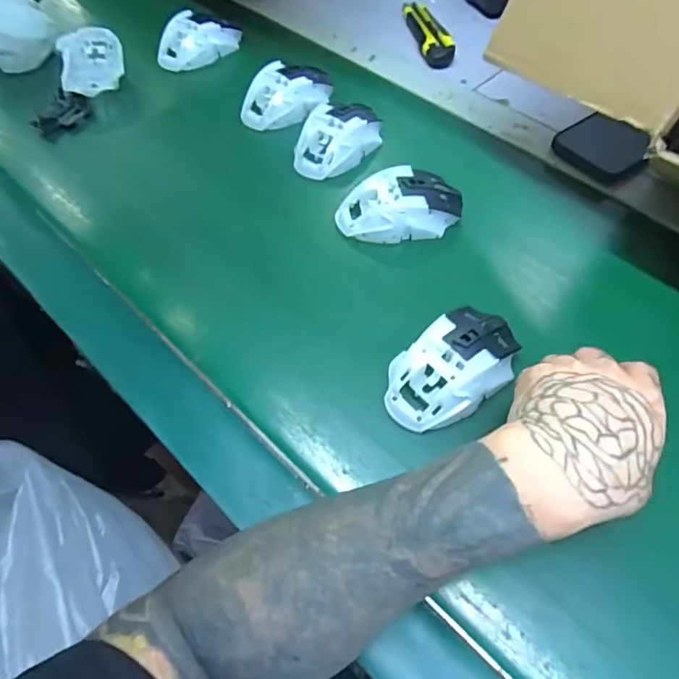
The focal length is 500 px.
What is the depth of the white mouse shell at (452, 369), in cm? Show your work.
Edges: (390, 418), (506, 322)
Physical span across the view ≈ 11.1 cm
Span in the image = sqrt((506 - 390)^2 + (418 - 322)^2) = 151 px
Depth = focal length * physical span / span in the image = 500 * 11.1 / 151 = 36.8 cm
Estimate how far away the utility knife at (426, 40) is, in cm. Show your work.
Edges: (412, 2), (444, 68)
Physical span across the view ≈ 9.5 cm
Span in the image = sqrt((444 - 412)^2 + (68 - 2)^2) = 73 px
Depth = focal length * physical span / span in the image = 500 * 9.5 / 73 = 65.1 cm
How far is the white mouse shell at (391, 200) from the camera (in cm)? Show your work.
Edges: (334, 214), (462, 198)
Physical span across the view ≈ 11.9 cm
Span in the image = sqrt((462 - 334)^2 + (214 - 198)^2) = 129 px
Depth = focal length * physical span / span in the image = 500 * 11.9 / 129 = 46.1 cm
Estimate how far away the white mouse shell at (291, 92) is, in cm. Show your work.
Edges: (244, 96), (331, 95)
Physical span across the view ≈ 9.6 cm
Span in the image = sqrt((331 - 244)^2 + (96 - 95)^2) = 87 px
Depth = focal length * physical span / span in the image = 500 * 9.6 / 87 = 55.2 cm
